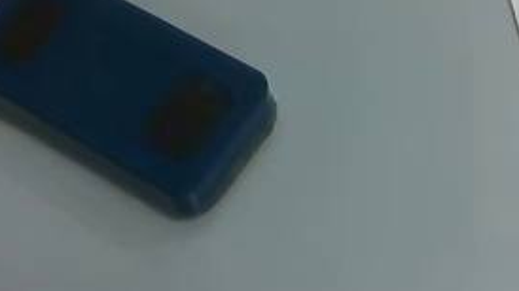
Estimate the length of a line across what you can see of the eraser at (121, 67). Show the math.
Actual size ≈ 5.6 cm
Edges: (72, 152), (152, 15)
Apparent size = sqrt((152 - 72)^2 + (152 - 15)^2) = 159 px
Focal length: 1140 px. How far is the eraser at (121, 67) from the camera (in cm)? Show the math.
Depth = focal length * actual size / apparent size = 1140 * 5.6 / 159 = 40.2 cm
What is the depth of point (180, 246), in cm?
38.9
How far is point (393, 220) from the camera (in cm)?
38.5
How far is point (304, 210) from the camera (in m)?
0.39
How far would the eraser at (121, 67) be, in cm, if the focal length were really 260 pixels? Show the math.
Depth = focal length * actual size / apparent size = 260 * 5.6 / 159 = 9.2 cm
